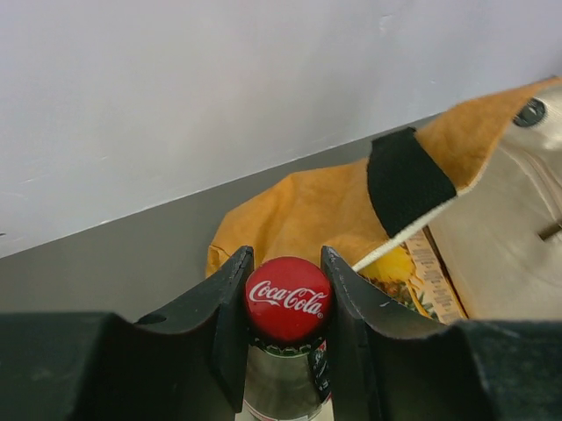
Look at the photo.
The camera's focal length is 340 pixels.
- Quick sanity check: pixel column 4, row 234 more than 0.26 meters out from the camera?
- Yep.
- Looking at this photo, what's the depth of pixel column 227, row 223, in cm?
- 35.8 centimeters.
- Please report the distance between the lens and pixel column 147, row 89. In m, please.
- 0.295 meters.
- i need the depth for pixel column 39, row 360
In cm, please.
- 3.2 centimeters.
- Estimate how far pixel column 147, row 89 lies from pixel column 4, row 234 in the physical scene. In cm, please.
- 22.7 centimeters.
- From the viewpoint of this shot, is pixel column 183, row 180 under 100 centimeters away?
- Yep.
